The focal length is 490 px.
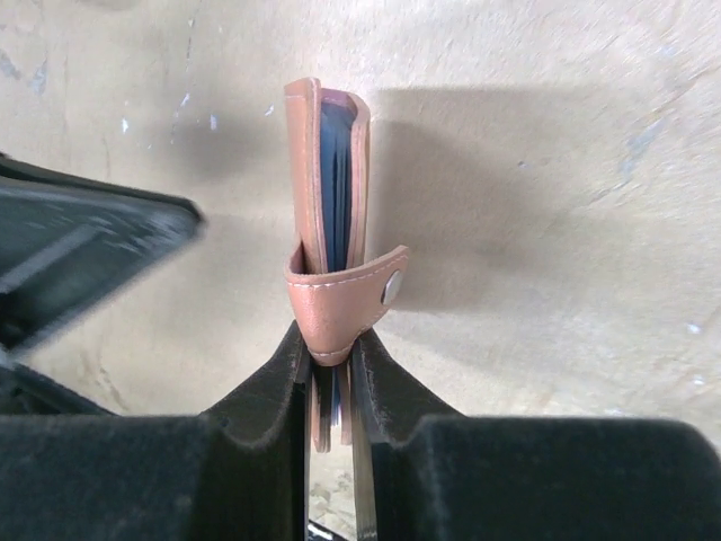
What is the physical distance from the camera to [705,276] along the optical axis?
16.3 cm

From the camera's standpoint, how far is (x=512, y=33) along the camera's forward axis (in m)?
0.171

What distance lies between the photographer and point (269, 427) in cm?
6.9

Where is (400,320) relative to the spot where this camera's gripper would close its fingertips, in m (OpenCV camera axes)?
(0.027, 0.005, 0.076)

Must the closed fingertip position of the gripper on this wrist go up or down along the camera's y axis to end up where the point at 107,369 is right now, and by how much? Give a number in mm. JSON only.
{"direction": "down", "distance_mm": 58}

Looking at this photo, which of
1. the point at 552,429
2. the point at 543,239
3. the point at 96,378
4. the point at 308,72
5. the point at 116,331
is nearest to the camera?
the point at 552,429

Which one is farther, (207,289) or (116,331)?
(116,331)

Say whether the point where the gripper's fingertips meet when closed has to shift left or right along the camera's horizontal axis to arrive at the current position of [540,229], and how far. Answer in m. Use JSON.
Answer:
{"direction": "right", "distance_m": 0.075}

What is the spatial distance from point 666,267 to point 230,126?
196mm

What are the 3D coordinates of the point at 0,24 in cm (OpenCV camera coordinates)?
(-23.8, -16.3, 31.1)

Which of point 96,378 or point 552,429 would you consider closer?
point 552,429

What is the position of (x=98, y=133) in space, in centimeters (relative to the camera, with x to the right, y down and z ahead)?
(-16.1, -8.4, 29.2)

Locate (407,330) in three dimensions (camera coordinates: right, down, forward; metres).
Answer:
(0.021, 0.028, 0.225)

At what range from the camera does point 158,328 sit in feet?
1.045

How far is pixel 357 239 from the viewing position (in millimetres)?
129

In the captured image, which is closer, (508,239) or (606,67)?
(606,67)

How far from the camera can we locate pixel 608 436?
1.33 inches

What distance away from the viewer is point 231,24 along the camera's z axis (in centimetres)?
22.4

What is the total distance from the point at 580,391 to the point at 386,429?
0.497ft

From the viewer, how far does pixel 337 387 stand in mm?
129

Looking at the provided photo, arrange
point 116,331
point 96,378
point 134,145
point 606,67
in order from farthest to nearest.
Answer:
1. point 96,378
2. point 116,331
3. point 134,145
4. point 606,67

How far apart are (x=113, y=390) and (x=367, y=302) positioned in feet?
1.072

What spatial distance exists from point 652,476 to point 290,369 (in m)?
0.076

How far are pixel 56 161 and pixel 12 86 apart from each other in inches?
2.41

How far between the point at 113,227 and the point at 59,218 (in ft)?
0.059

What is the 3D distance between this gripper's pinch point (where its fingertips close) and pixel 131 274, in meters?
0.084

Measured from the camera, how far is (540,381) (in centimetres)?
20.0
